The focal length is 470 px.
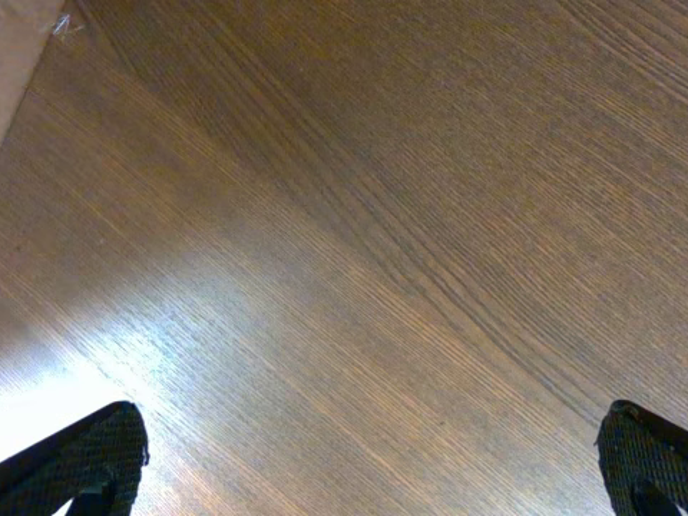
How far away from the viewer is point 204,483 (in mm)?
347

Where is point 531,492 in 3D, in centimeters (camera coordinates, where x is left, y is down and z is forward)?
(-11.2, 14.1, 27.0)

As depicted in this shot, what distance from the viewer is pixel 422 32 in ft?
0.843

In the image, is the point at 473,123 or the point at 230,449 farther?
the point at 230,449

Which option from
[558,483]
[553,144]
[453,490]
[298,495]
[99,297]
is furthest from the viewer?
[99,297]

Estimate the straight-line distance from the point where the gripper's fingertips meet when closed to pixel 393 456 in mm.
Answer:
222

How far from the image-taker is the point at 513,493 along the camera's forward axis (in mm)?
273

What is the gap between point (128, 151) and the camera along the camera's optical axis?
329 millimetres

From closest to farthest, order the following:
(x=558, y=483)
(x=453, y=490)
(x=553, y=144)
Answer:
1. (x=553, y=144)
2. (x=558, y=483)
3. (x=453, y=490)

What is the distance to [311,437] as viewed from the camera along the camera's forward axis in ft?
1.025

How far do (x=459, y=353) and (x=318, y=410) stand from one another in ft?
0.334

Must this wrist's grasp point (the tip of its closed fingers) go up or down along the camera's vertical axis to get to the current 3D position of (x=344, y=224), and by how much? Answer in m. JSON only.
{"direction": "up", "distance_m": 0.055}

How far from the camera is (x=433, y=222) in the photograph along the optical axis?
10.56 inches

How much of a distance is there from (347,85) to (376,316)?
13.9 cm

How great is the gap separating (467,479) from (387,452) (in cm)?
5.2

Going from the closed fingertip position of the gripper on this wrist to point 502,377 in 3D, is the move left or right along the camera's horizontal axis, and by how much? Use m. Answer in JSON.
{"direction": "right", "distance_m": 0.087}

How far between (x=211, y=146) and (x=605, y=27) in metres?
0.238

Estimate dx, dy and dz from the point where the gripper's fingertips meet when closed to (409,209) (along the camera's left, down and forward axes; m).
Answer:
(-0.032, -0.062, 0.177)

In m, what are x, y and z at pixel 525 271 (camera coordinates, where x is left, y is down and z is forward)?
(-0.102, 0.008, 0.255)

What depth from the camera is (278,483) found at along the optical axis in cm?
32.6

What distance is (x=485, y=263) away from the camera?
26.2 cm

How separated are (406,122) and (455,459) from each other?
0.206m

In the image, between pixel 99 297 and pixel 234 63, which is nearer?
pixel 234 63

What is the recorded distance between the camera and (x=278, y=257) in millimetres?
303

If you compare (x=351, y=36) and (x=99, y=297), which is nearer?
(x=351, y=36)

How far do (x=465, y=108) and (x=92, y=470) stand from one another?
9.34 inches

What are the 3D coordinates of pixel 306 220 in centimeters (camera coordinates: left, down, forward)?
(2.3, -2.4, 29.4)
